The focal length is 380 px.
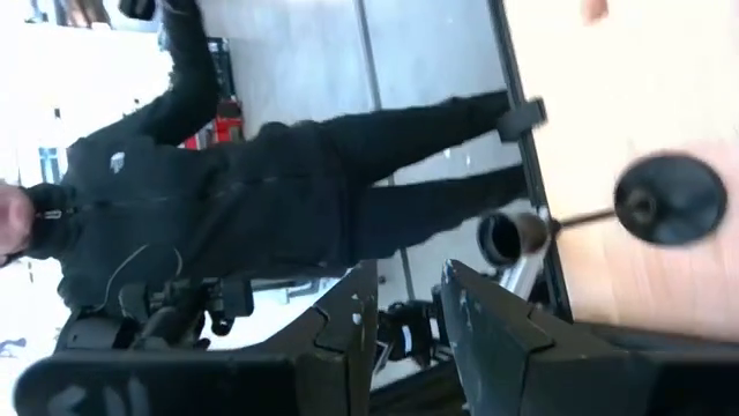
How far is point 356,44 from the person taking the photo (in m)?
2.575

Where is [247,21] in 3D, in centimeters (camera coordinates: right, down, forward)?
(-182.1, -277.5, 542.8)

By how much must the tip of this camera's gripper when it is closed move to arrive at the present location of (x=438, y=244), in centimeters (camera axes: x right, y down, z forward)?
(32.6, 15.4, 177.2)

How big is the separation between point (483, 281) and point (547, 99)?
325mm

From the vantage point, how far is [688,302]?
0.891 ft

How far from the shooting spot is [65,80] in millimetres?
3647

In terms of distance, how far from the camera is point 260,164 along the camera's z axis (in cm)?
70.6

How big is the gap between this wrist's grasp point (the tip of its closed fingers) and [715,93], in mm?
270

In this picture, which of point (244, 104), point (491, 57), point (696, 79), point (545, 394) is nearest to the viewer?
point (545, 394)

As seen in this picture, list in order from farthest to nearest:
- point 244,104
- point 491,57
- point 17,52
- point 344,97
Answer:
point 244,104 > point 17,52 > point 344,97 > point 491,57

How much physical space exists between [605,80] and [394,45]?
6.660 ft

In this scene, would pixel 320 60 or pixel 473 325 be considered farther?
pixel 320 60

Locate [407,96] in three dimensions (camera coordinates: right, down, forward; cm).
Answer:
(20.1, -64.5, 211.0)

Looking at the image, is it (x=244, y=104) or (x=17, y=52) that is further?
(x=244, y=104)

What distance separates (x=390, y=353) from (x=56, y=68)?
15.396 feet

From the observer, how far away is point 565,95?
336 millimetres

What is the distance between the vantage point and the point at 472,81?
162.9 cm

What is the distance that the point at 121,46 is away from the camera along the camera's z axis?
3928 millimetres

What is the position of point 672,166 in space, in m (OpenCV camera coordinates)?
(0.215, -0.031, 0.262)

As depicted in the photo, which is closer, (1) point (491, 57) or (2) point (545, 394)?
(2) point (545, 394)

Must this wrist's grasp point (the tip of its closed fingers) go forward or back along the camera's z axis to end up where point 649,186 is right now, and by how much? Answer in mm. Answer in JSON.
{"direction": "forward", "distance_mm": 165}

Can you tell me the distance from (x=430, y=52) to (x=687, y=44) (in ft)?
5.753

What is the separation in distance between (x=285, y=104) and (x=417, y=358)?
4.155m

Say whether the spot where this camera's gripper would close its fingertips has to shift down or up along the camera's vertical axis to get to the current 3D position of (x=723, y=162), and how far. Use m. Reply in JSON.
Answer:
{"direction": "up", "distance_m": 0.050}

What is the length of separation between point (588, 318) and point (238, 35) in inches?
239.17

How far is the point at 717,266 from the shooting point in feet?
0.831

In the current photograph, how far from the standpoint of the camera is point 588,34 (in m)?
0.309
